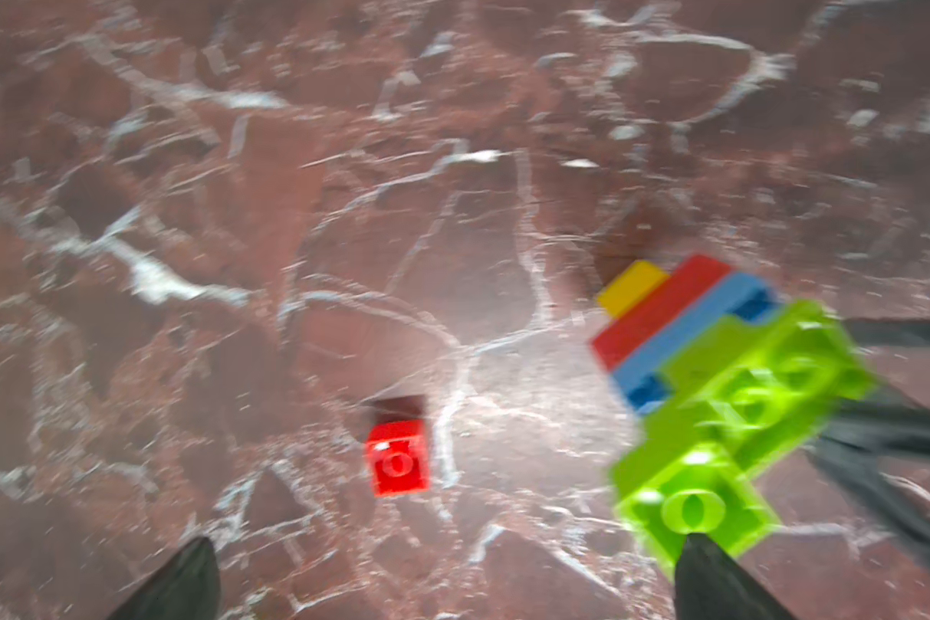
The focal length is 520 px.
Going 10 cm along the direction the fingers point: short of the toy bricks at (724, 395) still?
no
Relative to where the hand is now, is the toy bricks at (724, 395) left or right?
right
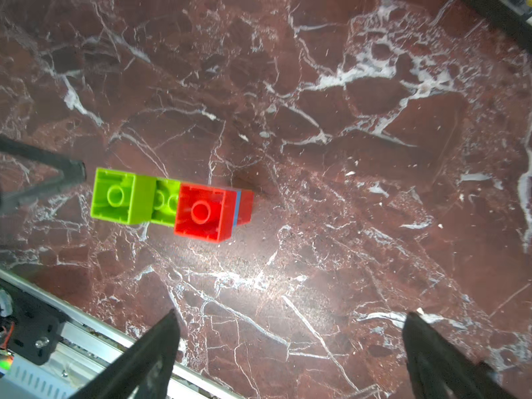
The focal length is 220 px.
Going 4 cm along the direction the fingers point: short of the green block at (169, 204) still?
yes
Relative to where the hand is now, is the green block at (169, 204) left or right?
left
